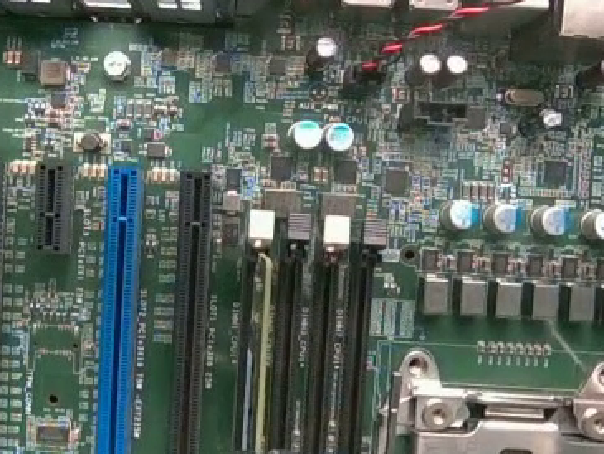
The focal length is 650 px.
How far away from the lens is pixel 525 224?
199 millimetres

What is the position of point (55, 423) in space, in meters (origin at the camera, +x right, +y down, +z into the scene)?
(-0.073, 0.058, 0.185)

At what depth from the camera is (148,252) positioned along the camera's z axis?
0.186 m

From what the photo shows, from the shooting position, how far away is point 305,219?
17.3 centimetres

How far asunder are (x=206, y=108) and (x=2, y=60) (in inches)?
2.40

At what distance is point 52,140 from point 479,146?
124mm

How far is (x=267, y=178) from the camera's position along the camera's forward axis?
190 millimetres

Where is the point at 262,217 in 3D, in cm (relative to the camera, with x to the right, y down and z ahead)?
(-1.1, -0.2, 17.2)

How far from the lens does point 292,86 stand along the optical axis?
190 millimetres

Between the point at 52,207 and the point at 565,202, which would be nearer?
the point at 52,207

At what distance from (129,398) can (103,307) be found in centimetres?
2.7

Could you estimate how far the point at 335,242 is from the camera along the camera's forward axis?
0.173 metres

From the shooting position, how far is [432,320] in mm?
197

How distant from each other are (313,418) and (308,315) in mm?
30

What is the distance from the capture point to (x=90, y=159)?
0.184 meters

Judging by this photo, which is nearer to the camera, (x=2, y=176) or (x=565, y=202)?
(x=2, y=176)

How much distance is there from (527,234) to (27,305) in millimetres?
148

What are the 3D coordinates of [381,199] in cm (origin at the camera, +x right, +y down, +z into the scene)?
(2.2, -0.8, 19.4)

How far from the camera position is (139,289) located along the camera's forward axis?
0.186 m

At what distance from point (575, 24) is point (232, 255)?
0.106 metres
